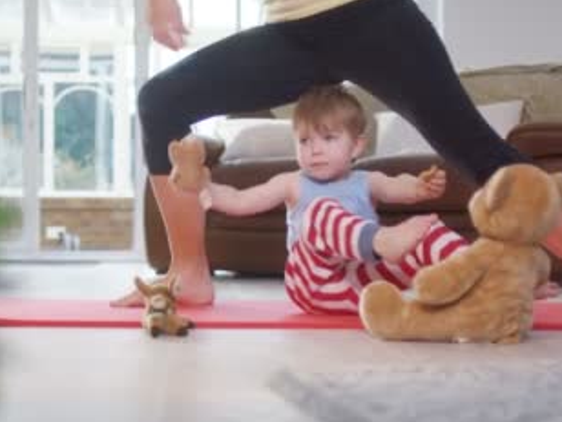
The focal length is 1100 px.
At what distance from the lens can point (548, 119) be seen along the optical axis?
14.4 feet

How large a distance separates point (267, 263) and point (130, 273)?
909 mm

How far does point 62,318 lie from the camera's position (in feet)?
6.95

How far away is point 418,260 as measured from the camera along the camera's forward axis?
2112mm

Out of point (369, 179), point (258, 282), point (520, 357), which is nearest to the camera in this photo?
point (520, 357)

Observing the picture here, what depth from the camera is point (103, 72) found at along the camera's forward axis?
7272 millimetres

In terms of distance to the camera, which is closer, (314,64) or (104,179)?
(314,64)

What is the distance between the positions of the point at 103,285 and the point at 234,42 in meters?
1.64

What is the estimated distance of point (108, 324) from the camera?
207 cm

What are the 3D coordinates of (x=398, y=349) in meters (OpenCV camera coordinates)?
(0.18, 0.21, 1.68)

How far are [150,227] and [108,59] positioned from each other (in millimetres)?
3325

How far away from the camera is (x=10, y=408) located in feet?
3.32

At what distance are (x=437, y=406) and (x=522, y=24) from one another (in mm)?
6194

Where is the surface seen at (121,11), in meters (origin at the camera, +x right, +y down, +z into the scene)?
(-1.17, -1.46, 8.10)

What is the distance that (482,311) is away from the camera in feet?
5.84

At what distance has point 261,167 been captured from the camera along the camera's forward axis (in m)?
4.09

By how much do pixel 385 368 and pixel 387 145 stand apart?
305 cm

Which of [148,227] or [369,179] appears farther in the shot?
[148,227]

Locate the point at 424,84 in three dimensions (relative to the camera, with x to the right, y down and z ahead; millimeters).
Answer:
(261, -230, 2010)

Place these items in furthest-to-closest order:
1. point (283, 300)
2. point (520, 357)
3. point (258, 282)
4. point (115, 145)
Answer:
point (115, 145) > point (258, 282) > point (283, 300) > point (520, 357)

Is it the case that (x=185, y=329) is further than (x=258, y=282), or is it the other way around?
(x=258, y=282)

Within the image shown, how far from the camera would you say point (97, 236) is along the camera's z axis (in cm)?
801

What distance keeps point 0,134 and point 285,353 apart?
545 centimetres
